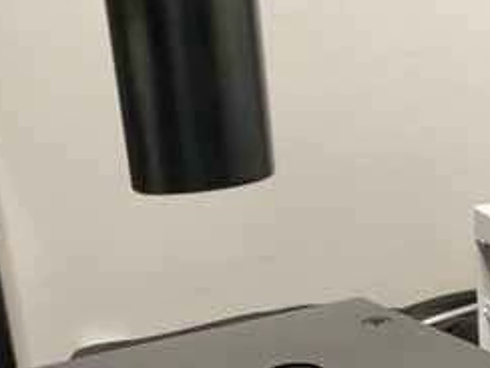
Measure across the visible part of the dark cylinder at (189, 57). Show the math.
True size: about 4.1 cm
Edges: (115, 68), (260, 48)
Apparent size = sqrt((260 - 115)^2 + (68 - 48)^2) = 146 px
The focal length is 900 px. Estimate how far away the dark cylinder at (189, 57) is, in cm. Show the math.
Depth = focal length * true size / apparent size = 900 * 4.1 / 146 = 25.3 cm
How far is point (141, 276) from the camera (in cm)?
97.2
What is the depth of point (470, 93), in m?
0.928
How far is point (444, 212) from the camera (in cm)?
95.4
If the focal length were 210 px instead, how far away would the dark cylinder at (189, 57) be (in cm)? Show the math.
Depth = focal length * true size / apparent size = 210 * 4.1 / 146 = 5.9 cm
